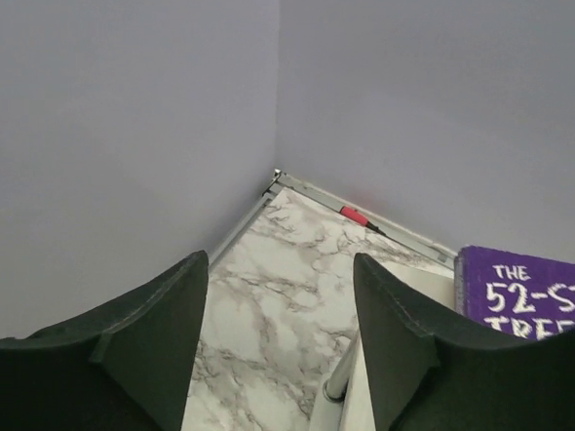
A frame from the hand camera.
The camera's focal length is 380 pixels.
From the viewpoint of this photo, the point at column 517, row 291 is 21 cm away.
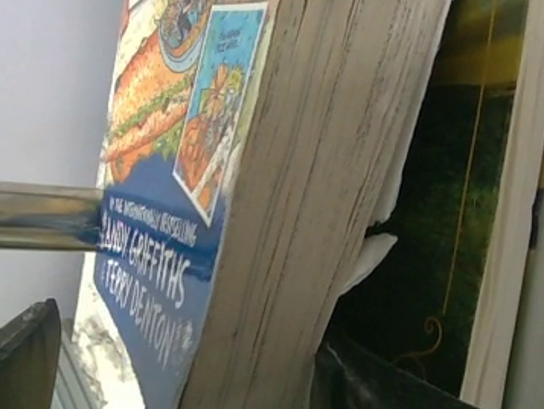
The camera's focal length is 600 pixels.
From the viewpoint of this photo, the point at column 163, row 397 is 12 cm away.
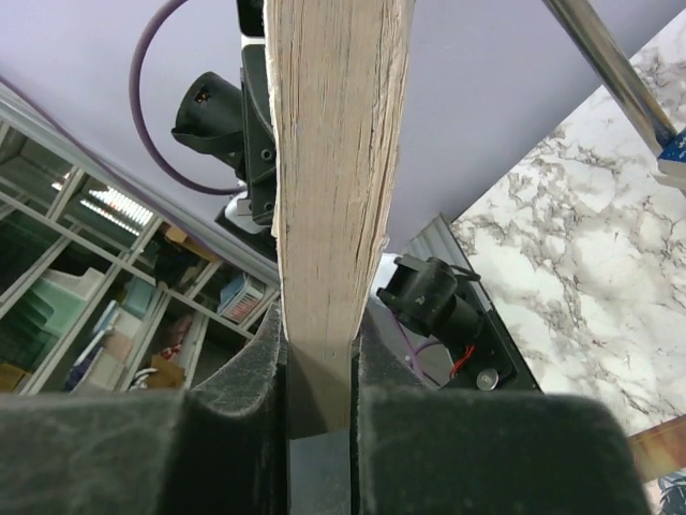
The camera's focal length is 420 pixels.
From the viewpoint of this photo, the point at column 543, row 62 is 66 cm away.
